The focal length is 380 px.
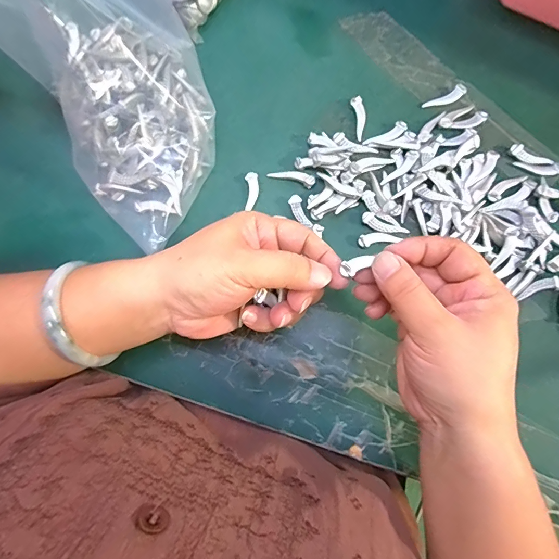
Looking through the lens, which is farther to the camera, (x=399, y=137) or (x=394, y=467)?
(x=399, y=137)

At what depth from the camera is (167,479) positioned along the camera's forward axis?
18.4cm

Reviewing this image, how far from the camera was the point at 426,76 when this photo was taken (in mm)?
340

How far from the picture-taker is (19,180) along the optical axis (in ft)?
1.030

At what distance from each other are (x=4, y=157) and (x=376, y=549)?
0.384m

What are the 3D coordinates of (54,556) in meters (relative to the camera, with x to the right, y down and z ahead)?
(-0.084, 0.104, 0.144)

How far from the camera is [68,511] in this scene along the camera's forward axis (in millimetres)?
157

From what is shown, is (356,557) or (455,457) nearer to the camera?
(356,557)

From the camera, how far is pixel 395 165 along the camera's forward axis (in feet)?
1.043

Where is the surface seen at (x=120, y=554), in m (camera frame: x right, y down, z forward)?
(-0.063, 0.108, 0.152)

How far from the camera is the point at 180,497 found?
0.178 metres

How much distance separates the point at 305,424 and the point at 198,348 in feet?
0.317

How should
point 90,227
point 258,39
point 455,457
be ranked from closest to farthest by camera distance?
point 455,457 < point 90,227 < point 258,39

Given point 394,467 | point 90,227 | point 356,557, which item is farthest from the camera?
point 90,227

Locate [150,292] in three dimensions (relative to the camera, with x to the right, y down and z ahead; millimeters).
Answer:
(-73, 7, 219)

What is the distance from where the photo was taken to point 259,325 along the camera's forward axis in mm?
243

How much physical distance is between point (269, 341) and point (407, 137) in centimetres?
20.3

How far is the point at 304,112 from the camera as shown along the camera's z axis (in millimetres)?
333

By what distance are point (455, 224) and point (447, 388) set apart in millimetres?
153

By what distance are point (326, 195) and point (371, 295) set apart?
0.103 m

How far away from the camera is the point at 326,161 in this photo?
31.0cm

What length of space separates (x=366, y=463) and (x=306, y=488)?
78 millimetres

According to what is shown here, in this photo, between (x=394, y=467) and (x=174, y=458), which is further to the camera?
(x=394, y=467)
